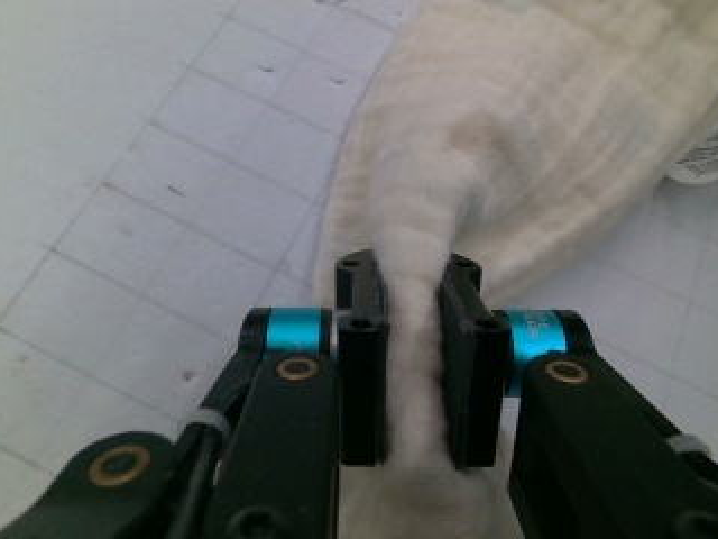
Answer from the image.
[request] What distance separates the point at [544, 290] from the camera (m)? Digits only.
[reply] 0.114
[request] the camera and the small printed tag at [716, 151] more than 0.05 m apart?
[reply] yes
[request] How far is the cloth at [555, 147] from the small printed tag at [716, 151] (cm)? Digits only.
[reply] 6.5
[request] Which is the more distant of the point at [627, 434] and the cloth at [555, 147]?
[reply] cloth at [555, 147]
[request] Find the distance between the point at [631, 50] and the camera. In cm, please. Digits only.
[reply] 9.9
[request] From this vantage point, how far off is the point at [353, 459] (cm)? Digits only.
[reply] 7.8
